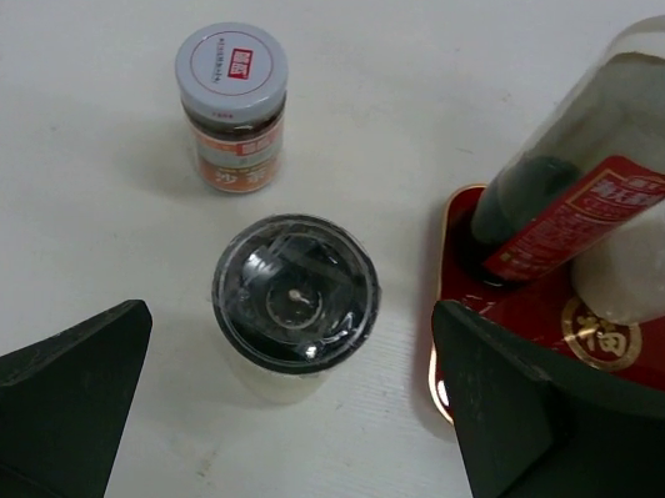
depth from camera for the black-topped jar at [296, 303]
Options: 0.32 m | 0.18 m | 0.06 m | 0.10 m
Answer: 0.18 m
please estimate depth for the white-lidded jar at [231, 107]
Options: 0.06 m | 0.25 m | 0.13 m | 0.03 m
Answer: 0.25 m
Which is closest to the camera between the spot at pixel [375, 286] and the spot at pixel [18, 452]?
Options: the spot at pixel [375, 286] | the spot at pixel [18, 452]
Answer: the spot at pixel [18, 452]
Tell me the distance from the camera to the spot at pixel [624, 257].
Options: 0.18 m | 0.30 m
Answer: 0.30 m
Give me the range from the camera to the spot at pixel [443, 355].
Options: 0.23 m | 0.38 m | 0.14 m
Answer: 0.14 m
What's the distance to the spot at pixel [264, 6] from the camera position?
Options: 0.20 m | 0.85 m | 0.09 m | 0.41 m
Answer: 0.41 m
